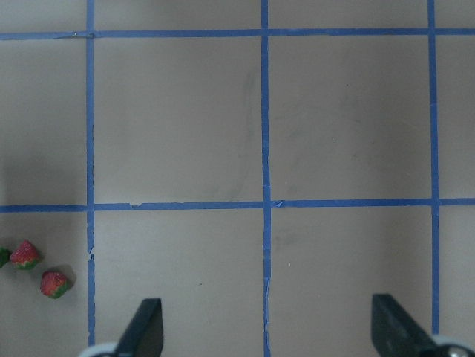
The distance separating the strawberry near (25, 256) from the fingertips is 40.9cm.
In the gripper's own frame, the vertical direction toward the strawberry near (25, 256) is down.
